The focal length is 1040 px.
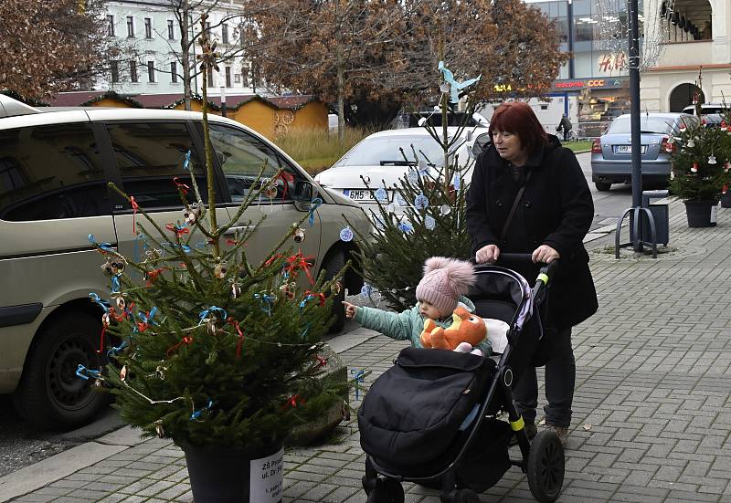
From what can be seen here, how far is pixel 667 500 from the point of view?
467 centimetres

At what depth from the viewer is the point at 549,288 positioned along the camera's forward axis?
509 centimetres

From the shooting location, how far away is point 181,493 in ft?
16.5

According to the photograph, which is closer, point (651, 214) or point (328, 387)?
point (328, 387)

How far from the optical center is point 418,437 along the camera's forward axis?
3906 millimetres

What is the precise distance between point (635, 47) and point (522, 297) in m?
9.31

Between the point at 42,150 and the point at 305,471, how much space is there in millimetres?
2666

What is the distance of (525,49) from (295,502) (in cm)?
5377

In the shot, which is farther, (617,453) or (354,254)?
(354,254)

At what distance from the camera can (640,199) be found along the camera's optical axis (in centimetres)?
1293

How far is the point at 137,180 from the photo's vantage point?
697 cm

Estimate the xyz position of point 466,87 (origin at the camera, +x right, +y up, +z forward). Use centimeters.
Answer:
(74, 120, 760)

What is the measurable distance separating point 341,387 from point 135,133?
3190mm

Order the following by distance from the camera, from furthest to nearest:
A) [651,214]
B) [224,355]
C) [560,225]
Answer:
[651,214] → [560,225] → [224,355]

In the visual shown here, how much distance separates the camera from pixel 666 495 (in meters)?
4.73

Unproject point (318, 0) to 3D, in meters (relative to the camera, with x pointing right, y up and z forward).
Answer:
(-1.95, 10.41, 43.09)

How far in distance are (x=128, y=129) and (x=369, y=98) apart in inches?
1495

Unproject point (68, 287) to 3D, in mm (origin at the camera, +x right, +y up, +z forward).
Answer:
(-1804, -216, 6309)

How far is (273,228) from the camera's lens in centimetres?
802

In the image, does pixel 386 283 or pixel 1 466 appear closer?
pixel 1 466

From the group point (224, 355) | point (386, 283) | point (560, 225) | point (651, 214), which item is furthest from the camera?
point (651, 214)

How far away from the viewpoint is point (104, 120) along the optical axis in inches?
273

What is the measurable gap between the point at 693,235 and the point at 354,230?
837cm
